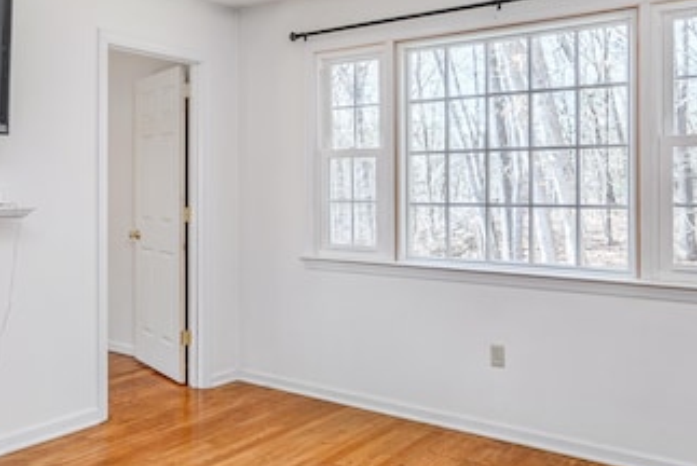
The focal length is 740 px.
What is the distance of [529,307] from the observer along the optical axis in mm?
4027

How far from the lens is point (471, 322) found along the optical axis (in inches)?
166

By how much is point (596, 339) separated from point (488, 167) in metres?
1.02

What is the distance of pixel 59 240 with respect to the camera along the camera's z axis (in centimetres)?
374

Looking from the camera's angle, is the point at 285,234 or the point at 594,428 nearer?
the point at 594,428

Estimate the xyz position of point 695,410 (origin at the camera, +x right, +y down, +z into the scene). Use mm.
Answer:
(1516, 782, 3632)

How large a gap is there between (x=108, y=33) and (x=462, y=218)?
7.34 feet

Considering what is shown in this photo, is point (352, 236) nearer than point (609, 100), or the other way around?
point (609, 100)

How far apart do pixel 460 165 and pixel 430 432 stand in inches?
57.9

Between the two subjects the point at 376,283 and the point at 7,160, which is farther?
the point at 376,283

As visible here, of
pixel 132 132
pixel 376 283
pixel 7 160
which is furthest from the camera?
pixel 132 132

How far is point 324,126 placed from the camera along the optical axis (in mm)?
4728

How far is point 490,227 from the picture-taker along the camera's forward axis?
13.8 ft

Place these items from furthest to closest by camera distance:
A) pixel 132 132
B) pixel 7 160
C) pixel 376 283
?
pixel 132 132 > pixel 376 283 > pixel 7 160

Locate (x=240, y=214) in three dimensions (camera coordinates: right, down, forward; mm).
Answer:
(-752, -130, 5050)

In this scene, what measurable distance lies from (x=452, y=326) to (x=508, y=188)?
0.82 metres

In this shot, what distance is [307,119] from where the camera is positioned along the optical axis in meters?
4.73

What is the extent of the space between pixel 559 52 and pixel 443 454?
2.11 metres

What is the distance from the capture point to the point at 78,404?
3.89m

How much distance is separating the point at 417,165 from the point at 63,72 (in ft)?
6.76

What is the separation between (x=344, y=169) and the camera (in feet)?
15.4

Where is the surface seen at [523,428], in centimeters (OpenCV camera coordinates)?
(87, 100, 407)

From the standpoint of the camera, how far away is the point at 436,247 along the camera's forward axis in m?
4.39
